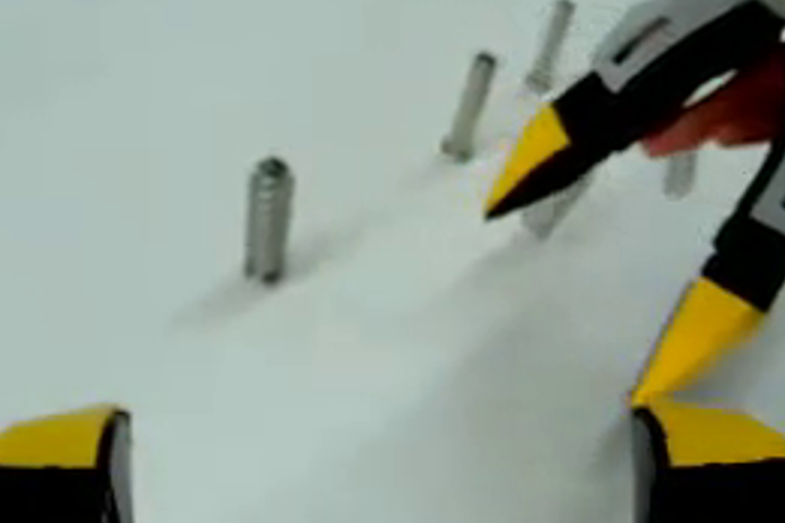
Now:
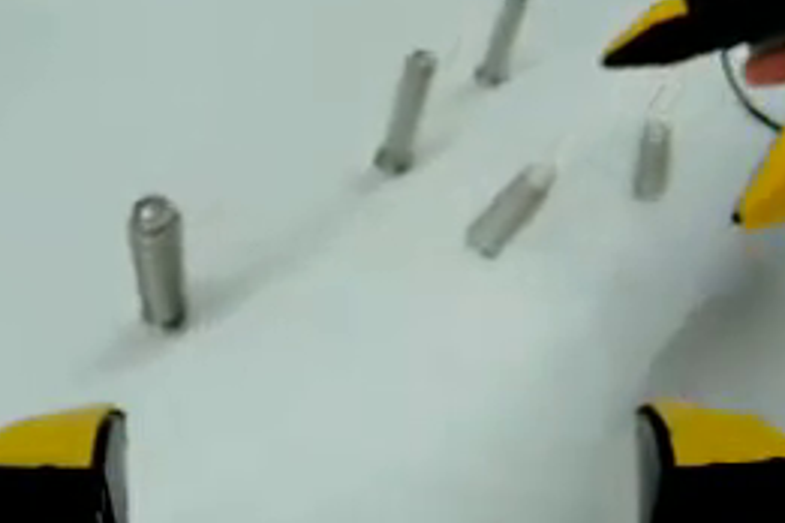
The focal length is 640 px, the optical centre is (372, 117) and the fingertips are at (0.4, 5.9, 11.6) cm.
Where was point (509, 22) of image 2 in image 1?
[556, 34]
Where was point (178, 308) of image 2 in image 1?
[278, 263]
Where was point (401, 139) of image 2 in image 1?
[464, 131]
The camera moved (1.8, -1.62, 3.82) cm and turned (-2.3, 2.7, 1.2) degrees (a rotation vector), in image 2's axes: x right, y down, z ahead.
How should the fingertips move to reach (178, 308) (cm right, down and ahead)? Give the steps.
Same point in image 1: (278, 263)
Lens distortion: too large to triangulate
Depth ≈ 19.9 cm
Right of the camera ≈ -6.4 cm
Down from the camera ≈ 6.3 cm
Offset = (right, down, depth) − fingertips = (-6.4, 6.3, 19.9) − (0.4, 5.9, 11.6) = (-6.8, 0.4, 8.3) cm
Is that point where the fingertips would close? no
